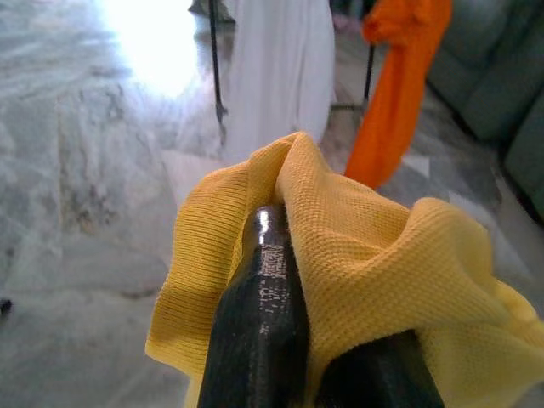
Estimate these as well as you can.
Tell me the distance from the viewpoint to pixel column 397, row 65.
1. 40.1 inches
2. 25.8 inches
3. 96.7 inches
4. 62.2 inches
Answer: 2
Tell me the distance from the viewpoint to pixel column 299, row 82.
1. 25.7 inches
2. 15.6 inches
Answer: 1
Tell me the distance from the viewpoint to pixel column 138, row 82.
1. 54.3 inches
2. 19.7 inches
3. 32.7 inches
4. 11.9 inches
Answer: 1
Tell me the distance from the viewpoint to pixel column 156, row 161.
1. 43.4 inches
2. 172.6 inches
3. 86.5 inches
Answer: 1
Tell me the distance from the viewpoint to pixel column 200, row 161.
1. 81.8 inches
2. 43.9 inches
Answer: 2
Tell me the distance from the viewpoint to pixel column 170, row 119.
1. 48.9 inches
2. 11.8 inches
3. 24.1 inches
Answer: 1
